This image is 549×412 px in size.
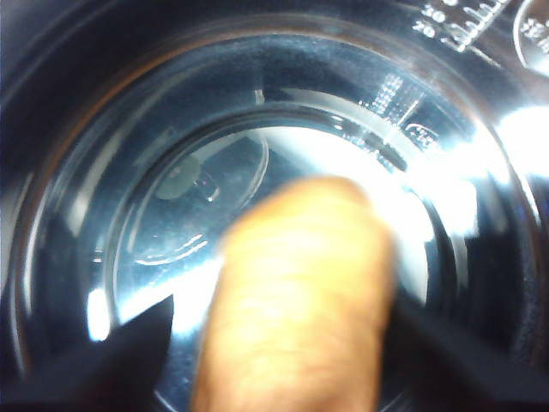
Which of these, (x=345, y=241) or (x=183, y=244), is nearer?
(x=345, y=241)

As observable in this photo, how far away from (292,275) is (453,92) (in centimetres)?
8.4

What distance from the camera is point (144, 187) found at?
15.9 centimetres

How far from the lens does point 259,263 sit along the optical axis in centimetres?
9.2

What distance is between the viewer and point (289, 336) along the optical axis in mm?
85

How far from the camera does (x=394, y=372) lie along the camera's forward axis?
14.0 cm

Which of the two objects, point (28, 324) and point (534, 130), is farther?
point (28, 324)

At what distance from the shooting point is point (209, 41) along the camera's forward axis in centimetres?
13.4

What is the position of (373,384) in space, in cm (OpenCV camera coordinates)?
(2.1, 4.0, 8.8)

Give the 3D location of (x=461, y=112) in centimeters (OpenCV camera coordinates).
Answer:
(5.9, -3.0, 12.9)

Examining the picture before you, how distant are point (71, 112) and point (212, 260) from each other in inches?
2.90

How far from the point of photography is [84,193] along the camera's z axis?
0.486 ft

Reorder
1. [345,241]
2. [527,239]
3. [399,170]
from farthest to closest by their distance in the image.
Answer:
[399,170] > [527,239] > [345,241]

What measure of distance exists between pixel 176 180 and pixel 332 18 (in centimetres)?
8.5

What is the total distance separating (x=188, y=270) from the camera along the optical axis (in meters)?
0.157

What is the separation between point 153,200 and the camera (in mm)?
159

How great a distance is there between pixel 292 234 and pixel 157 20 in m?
0.082

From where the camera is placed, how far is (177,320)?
0.154 m

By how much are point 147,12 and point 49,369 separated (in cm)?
10.0

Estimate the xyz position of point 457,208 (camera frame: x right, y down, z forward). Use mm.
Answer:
(65, 1, 143)

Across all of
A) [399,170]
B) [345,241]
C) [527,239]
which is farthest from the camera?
[399,170]

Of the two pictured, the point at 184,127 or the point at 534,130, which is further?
the point at 184,127
